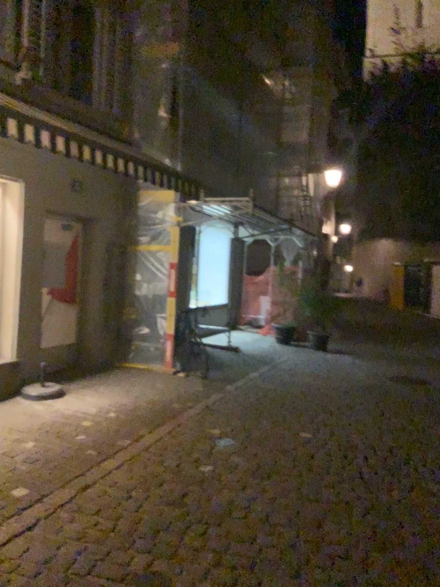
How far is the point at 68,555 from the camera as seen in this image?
2.72 meters

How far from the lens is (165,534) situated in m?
2.94

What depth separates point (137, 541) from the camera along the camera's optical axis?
2865mm

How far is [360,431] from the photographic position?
15.8 feet

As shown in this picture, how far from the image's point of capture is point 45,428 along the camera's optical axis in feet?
14.9

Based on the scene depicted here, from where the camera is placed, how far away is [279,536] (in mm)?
2934

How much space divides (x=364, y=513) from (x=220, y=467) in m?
1.16

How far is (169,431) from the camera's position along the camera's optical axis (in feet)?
15.4

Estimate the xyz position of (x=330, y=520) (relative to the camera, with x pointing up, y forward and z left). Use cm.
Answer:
(-149, 315, -71)

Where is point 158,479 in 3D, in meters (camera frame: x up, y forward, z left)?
(-1.43, 3.66, 0.45)

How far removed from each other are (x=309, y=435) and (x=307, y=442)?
0.18 m

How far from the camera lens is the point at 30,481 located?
350cm

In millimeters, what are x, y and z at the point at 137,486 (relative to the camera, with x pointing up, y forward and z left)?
(-1431, 3545, 587)

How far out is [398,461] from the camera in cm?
414
